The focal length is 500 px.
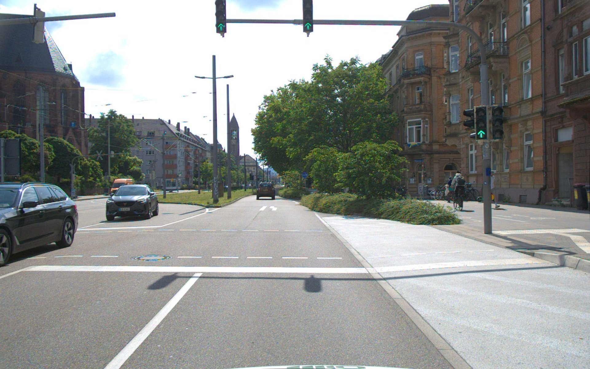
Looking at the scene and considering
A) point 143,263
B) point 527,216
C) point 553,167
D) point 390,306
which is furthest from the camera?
point 553,167

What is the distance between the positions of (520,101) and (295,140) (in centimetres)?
3180

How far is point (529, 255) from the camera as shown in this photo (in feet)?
30.0

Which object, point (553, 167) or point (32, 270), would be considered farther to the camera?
point (553, 167)

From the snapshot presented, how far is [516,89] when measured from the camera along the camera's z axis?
92.0 feet

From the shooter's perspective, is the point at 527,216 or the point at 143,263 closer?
the point at 143,263

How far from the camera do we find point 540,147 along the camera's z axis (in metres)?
25.5

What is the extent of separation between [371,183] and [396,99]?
1488 inches

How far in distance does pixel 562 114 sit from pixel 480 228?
12.5 metres

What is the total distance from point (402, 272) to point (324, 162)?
23881 mm

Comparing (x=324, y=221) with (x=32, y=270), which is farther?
(x=324, y=221)

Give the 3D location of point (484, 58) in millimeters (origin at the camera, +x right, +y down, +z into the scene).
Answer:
(4868, -3101, 13101)

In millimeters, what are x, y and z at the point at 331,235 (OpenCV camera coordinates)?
(909, 1474, 14368)

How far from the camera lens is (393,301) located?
253 inches

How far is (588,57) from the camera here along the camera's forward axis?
19.8m

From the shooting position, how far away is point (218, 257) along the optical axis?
999 cm

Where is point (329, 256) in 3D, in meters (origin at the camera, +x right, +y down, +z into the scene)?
(0.62, 1.47, 10.23)

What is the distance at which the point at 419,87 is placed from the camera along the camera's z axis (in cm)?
5494

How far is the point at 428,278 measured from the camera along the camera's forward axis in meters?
7.67

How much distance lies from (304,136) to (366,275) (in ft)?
146

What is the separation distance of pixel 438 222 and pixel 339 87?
130ft

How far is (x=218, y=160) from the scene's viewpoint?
34.4m

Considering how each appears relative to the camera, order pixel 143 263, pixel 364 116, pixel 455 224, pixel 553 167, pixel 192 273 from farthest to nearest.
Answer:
pixel 364 116
pixel 553 167
pixel 455 224
pixel 143 263
pixel 192 273
